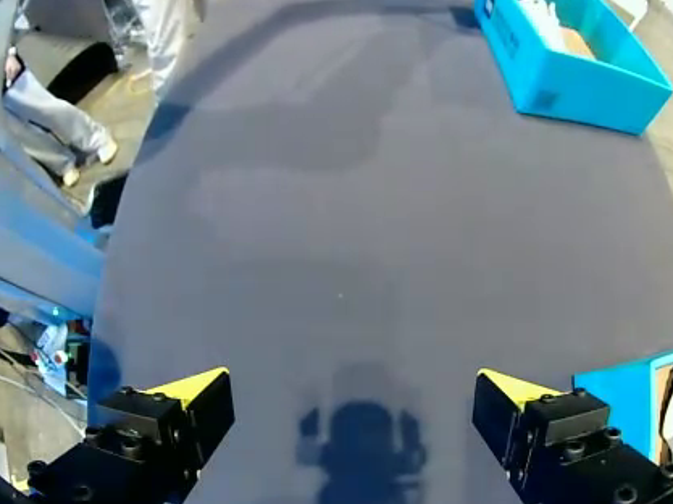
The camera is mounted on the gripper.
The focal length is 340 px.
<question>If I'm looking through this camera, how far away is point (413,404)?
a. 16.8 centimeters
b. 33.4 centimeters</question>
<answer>b</answer>
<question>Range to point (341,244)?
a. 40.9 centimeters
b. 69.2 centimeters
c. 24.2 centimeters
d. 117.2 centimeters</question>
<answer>a</answer>
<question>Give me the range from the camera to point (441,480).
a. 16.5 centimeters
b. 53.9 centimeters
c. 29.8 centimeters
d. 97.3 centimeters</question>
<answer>c</answer>
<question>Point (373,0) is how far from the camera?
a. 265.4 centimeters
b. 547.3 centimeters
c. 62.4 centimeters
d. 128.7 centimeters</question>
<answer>c</answer>
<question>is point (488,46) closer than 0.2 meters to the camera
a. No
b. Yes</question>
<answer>a</answer>
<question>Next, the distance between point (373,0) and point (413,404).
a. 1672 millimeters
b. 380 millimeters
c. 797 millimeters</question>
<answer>c</answer>
